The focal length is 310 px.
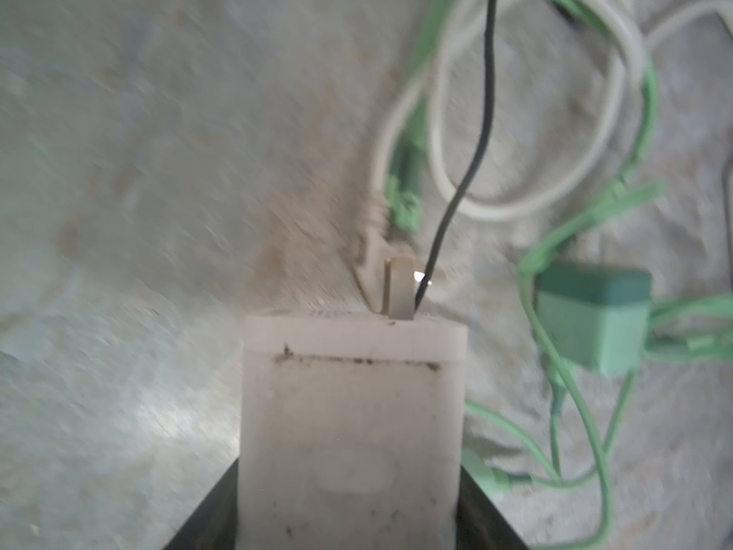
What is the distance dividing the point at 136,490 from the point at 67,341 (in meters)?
0.07

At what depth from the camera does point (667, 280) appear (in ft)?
0.71

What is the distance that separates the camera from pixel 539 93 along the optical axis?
0.544 ft

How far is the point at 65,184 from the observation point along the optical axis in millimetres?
107

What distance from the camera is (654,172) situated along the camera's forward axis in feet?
0.65

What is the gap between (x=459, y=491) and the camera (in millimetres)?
74

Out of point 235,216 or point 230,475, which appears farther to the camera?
point 235,216

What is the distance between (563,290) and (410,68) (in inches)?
4.94

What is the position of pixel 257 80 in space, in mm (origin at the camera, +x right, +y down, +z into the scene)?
(-44, -73, 124)

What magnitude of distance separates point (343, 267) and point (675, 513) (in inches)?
13.40

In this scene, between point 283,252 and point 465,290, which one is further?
point 465,290

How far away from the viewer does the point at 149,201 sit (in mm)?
117

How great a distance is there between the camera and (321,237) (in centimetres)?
14.0

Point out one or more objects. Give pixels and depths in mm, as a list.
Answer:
- white charger (352, 404): 65 mm

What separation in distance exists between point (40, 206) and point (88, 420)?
3.26 inches

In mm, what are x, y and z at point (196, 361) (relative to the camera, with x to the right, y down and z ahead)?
(-76, 36, 130)

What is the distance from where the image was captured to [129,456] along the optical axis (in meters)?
0.13

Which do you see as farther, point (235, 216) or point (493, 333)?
point (493, 333)
